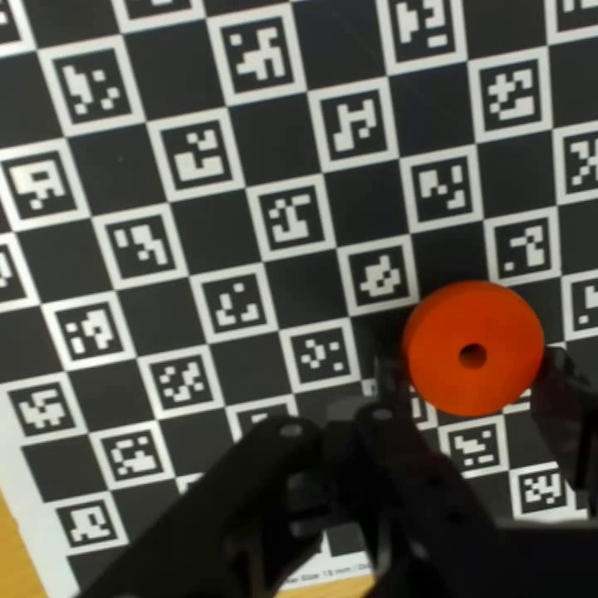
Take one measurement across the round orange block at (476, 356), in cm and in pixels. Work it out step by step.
Actual size ~ 3.7 cm
Endpoints: (453, 284), (495, 411)
Apparent size = sqrt((495 - 453)**2 + (411 - 284)**2) = 134 px
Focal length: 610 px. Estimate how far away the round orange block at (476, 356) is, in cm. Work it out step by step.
Distance = focal length * actual size / apparent size = 610 * 3.7 / 134 = 16.8 cm
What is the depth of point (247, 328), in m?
0.168
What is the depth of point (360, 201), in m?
0.159
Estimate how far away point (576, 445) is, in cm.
13.5
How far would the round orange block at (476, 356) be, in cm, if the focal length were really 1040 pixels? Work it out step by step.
Distance = focal length * actual size / apparent size = 1040 * 3.7 / 134 = 28.7 cm
